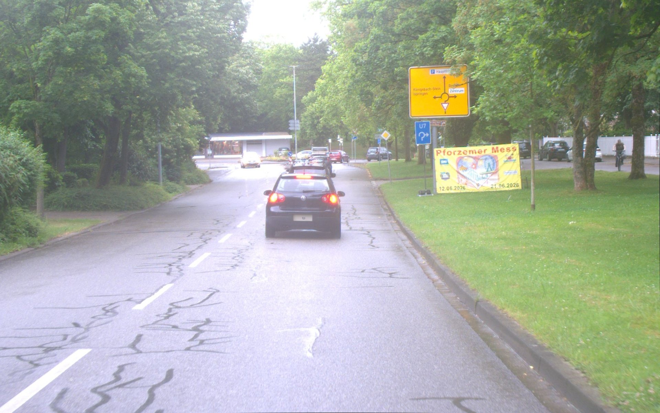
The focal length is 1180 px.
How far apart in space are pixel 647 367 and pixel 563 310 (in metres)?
3.48

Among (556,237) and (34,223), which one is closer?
(556,237)

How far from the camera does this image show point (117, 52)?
36251mm

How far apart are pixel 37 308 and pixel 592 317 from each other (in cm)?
630

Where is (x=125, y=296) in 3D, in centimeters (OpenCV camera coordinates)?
(-250, 115, 1454)

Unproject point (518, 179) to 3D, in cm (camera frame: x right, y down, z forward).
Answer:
(736, -88, 4547)

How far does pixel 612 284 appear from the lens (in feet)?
44.6

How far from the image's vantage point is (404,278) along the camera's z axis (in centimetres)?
1705

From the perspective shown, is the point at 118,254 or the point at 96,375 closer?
the point at 96,375

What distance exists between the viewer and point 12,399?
26.0ft

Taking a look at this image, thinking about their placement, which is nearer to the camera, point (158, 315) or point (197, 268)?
point (158, 315)

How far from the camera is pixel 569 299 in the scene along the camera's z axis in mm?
12487

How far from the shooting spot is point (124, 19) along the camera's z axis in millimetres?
32583

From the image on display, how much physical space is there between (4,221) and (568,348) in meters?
18.3

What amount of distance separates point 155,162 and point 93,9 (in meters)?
21.7

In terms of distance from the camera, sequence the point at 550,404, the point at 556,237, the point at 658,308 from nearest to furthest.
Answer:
the point at 550,404
the point at 658,308
the point at 556,237

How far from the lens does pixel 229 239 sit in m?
25.4

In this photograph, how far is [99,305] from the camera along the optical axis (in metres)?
13.7

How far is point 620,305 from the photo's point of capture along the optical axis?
1183 centimetres

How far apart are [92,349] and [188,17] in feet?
100

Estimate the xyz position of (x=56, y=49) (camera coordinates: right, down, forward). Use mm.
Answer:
(-7083, -3967, 30755)

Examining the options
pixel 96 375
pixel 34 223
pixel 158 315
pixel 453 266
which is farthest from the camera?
pixel 34 223

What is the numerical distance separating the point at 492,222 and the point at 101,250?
30.6 feet
